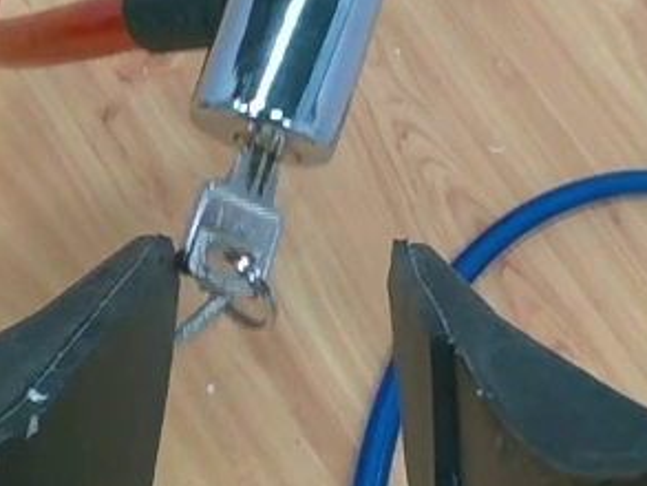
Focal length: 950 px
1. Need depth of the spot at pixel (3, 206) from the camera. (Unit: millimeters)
345 millimeters, roughly.
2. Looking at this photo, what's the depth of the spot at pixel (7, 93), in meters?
Roughly 0.363 meters.
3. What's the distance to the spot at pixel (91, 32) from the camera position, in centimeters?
Roughly 18.2 centimeters.
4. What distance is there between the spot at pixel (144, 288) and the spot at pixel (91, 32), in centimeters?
Best guess: 8.0 centimeters.
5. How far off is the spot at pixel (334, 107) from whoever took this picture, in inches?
The depth is 5.7 inches.
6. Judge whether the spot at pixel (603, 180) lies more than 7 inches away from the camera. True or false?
true
